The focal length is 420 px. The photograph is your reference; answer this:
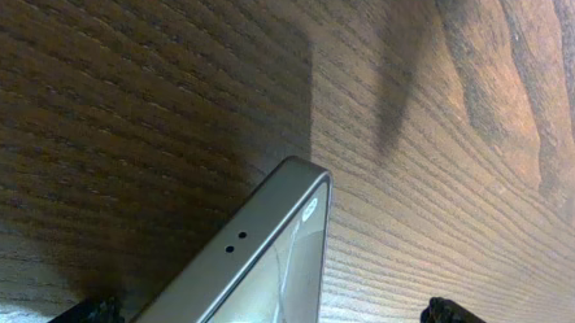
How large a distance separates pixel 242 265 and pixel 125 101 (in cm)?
3.5

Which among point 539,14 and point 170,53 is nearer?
point 170,53

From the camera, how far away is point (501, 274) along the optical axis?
0.766ft

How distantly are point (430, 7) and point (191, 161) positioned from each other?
63 mm

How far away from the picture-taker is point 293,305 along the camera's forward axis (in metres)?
0.091

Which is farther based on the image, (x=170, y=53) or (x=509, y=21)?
(x=509, y=21)

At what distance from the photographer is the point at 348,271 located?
0.144m

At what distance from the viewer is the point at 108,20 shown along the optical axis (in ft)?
0.208

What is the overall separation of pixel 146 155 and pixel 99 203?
0.52 inches

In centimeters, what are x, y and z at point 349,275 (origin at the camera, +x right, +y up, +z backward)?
(2.1, -4.0, -14.7)

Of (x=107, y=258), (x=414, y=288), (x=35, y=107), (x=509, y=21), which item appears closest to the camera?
(x=35, y=107)

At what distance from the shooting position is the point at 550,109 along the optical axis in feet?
0.507

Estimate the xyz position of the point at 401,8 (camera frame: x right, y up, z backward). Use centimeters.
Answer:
(2.5, 3.3, -9.3)

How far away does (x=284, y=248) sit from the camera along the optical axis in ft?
0.266

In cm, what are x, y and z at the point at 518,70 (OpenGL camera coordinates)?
(6.9, 2.7, -13.0)

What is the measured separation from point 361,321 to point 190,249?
4.00 inches

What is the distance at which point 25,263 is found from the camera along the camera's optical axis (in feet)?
0.258

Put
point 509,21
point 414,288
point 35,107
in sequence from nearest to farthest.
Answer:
point 35,107 < point 509,21 < point 414,288

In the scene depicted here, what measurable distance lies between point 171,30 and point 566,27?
121 millimetres

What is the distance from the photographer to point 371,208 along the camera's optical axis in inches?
5.11

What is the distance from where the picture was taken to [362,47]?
93mm

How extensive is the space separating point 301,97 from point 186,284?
4.6 centimetres

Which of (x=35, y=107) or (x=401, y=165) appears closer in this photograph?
(x=35, y=107)
